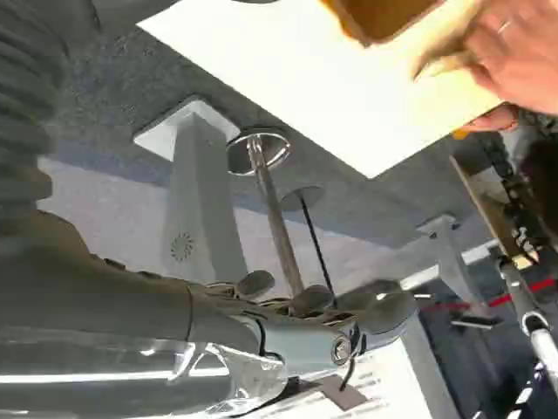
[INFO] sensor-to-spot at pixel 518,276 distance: 166 centimetres
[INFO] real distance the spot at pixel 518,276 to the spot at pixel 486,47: 163 centimetres
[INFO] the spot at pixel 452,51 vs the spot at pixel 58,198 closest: The spot at pixel 452,51
